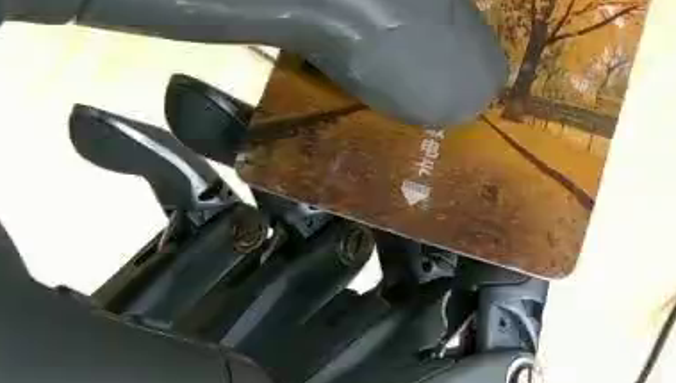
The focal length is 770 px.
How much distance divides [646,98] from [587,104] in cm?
16.6

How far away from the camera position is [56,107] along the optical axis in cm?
22.5

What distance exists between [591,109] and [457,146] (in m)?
0.023

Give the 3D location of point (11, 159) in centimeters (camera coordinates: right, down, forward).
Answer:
(-8.7, -0.9, 23.0)

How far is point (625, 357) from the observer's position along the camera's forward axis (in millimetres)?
351

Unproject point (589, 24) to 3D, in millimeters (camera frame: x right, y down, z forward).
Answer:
(41, -28, 122)

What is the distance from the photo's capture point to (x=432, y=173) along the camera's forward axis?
0.120m

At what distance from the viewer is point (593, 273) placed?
31.1 cm

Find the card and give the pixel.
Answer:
(507, 109)

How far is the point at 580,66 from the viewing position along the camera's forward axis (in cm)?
12.1

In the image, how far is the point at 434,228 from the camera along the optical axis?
0.119m

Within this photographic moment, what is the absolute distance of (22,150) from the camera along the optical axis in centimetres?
22.9

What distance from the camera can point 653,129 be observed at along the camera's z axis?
27.7cm

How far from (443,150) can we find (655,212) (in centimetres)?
21.6
